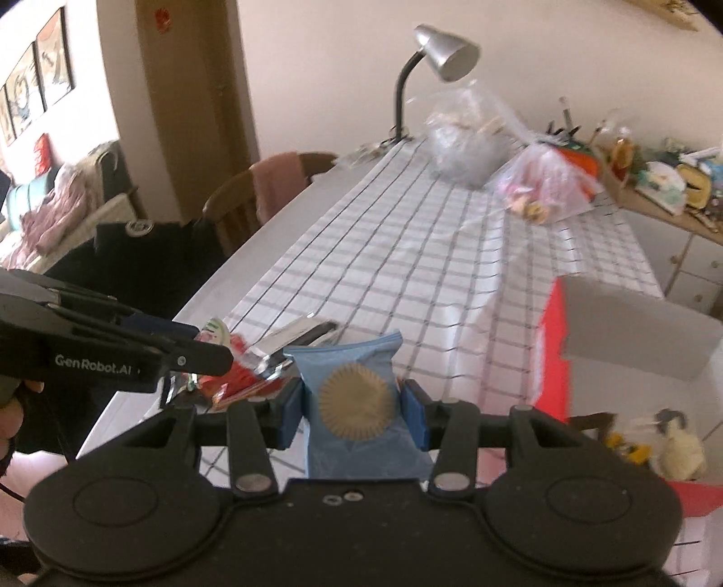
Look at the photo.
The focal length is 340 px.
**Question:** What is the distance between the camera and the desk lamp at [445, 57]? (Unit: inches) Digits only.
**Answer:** 24.0

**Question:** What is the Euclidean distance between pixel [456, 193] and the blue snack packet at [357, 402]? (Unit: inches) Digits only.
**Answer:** 27.0

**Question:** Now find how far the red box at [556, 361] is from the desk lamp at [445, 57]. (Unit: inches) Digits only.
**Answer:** 28.8

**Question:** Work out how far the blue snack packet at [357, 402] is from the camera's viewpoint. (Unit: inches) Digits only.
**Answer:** 5.3

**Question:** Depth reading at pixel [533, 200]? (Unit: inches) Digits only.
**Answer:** 22.7

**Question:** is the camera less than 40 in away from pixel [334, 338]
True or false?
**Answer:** True

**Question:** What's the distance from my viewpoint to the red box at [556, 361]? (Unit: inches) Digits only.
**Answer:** 9.9

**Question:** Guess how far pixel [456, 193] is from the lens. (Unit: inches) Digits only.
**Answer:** 27.9

